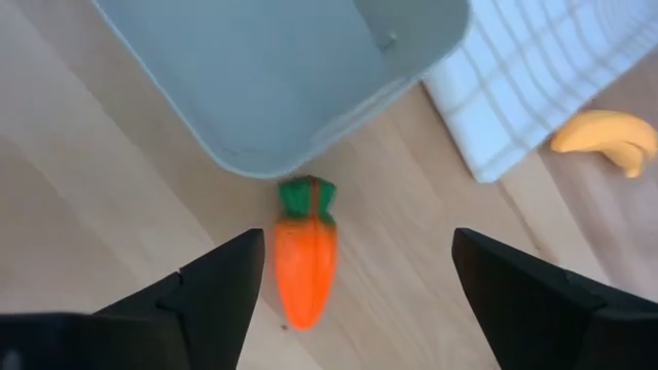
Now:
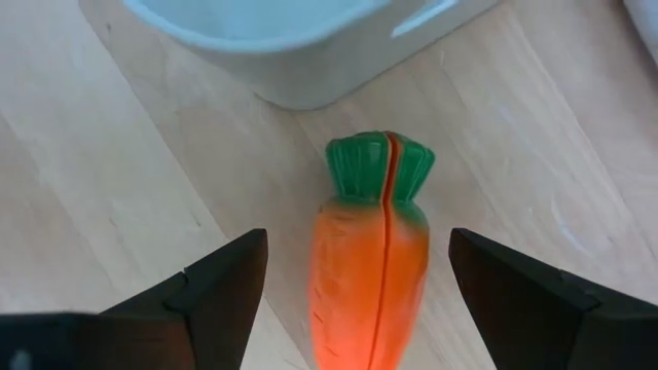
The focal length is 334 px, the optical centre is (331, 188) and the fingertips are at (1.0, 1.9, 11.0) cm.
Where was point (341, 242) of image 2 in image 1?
[291, 238]
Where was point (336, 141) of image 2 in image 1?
[283, 183]
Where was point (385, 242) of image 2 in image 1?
[315, 235]
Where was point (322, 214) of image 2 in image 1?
[279, 224]
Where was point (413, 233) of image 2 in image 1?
[329, 229]
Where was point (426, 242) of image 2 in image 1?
[335, 232]
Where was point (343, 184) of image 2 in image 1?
[289, 208]
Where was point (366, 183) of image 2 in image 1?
[301, 206]
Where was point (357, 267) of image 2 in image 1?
[301, 249]
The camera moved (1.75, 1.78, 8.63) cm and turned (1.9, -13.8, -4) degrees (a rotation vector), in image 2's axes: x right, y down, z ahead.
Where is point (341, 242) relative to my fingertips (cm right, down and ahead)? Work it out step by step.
In image 1: (291, 238)
Lens distortion: small
Without the rotation = (291, 238) rotated by (-1.9, 13.8, 4) degrees = (368, 249)
Disparity in x = 368 − 341 = 27 px
Pixels from centre = 368 − 331 = 37 px
Depth = (focal length × move right − pixels from centre × move ahead) / disparity = (334 × 1.75 − 37 × 8.63) / 27 = (584.5 − 319.31) / 27 = 265.19 / 27 = 9.8 cm
Right of the camera = (x − centre x) × depth / focal length = (341 − 331) × 9.8 / 334 = 0.3 cm
Down from the camera = (y − centre y) × depth / focal length = (242 − 188) × 9.8 / 334 = 1.6 cm
Offset = (right, down, depth) − fingertips = (0.3, 1.6, 9.8) − (1.0, 1.9, 11.0) = (-0.7, -0.3, -1.2) cm
Between the fingers? yes
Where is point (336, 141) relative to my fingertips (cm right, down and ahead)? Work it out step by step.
In image 1: (283, 183)
Lens distortion: small
Without the rotation = (283, 183) rotated by (-1.9, 13.8, 4) degrees = (364, 194)
Disparity in y = 194 − 141 = 53 px
Pixels from centre = 194 − 188 = 6 px
Depth = (focal length × move down − pixels from centre × move ahead) / disparity = (334 × 1.78 − 6 × 8.63) / 53 = (594.52 − 51.78) / 53 = 542.74 / 53 = 10.2 cm
Right of the camera = (x − centre x) × depth / focal length = (336 − 331) × 10.2 / 334 = 0.2 cm
Down from the camera = (y − centre y) × depth / focal length = (141 − 188) × 10.2 / 334 = -1.4 cm
Offset = (right, down, depth) − fingertips = (0.2, -1.4, 10.2) − (1.0, 1.9, 11.0) = (-0.8, -3.3, -0.8) cm
Between the fingers? no
